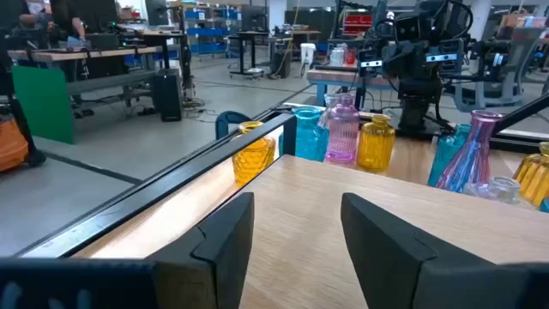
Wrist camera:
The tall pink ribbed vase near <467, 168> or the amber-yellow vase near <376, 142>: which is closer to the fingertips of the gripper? tall pink ribbed vase
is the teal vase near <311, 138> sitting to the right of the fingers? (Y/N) Y
